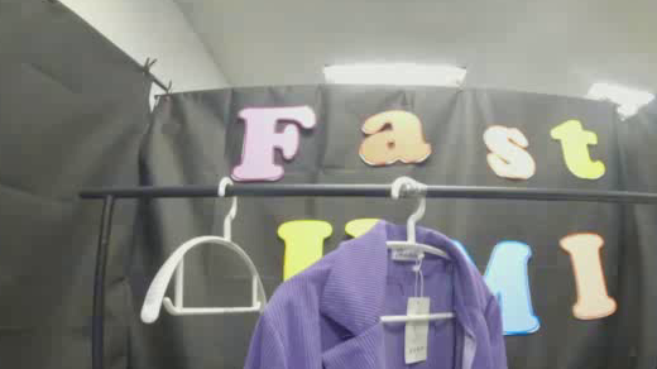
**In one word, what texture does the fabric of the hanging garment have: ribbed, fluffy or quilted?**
Ribbed

**Is the spot at <594, 351> more remote from the camera than the black rail located at <382, 191>? Write 1 for yes and 0 for no.**
1

**How far apart, point to point, are the spot at <113, 362> and the spot at <615, 297>, in cm? Roughly is fine.**
147 cm

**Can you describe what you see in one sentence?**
A purple jacket and a spare white hanger hang from a dark rail in front of a black backdrop decorated with colourful letters.

**Depth estimate for the spot at <113, 362>, please. Measure in cm. Roughly is fine.**
94 cm

**Give the 3D distance separating the black rail located at <382, 191> and the spot at <594, 351>. Measure in cm. Roughly is fine.**
89 cm

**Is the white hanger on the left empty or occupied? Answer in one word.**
Empty

